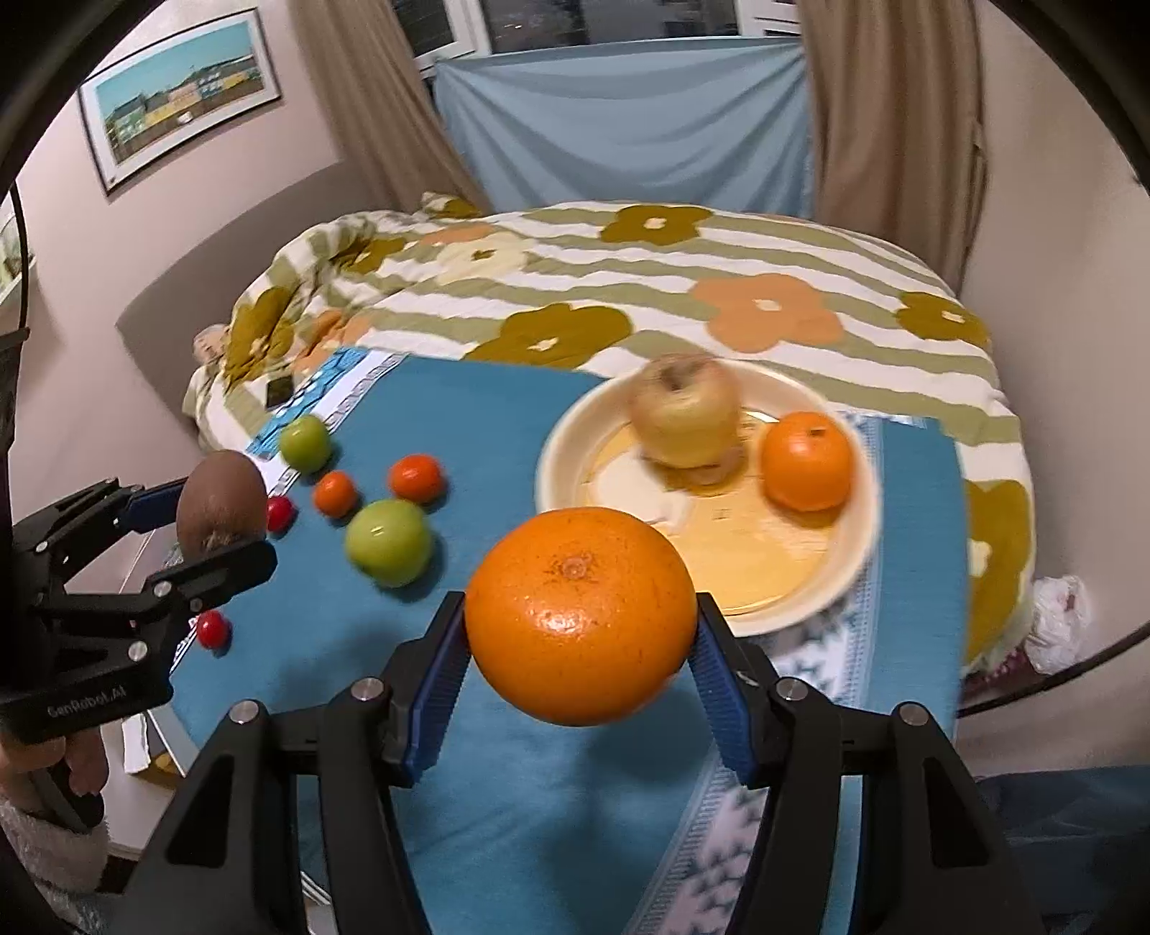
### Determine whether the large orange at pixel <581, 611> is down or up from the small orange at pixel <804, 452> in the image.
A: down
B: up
A

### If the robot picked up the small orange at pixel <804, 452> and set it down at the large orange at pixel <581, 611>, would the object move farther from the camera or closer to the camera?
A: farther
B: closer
B

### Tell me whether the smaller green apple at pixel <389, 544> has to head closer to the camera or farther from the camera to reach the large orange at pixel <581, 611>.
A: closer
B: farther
A

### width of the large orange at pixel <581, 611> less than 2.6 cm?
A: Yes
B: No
B

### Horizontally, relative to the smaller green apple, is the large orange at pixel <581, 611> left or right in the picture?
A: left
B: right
B

